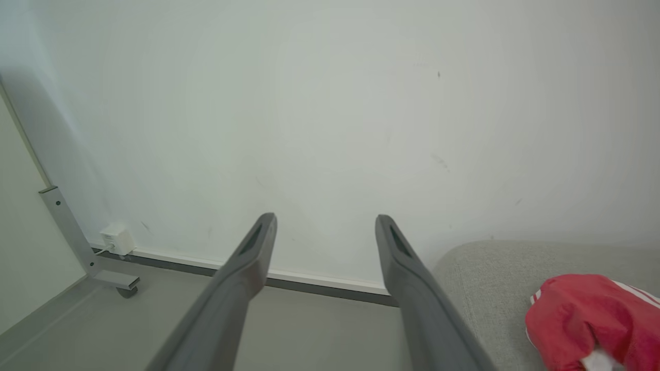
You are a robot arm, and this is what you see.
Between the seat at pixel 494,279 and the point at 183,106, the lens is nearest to the seat at pixel 494,279.
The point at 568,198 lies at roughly 46.2 centimeters from the camera.
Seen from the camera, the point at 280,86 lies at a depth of 51.9 centimeters.
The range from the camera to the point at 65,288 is 72.6 centimeters.
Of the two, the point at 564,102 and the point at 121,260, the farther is the point at 121,260.
